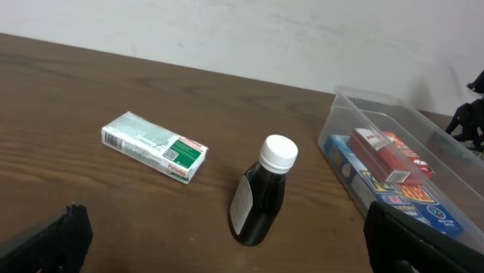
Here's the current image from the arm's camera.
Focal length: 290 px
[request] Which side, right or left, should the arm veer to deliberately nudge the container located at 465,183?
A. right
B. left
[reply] A. right
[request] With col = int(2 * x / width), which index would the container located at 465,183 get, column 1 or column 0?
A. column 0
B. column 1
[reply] B. column 1
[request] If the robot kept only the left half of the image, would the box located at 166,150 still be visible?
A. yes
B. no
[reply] A. yes
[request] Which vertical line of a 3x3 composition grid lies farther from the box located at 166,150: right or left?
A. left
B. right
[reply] B. right
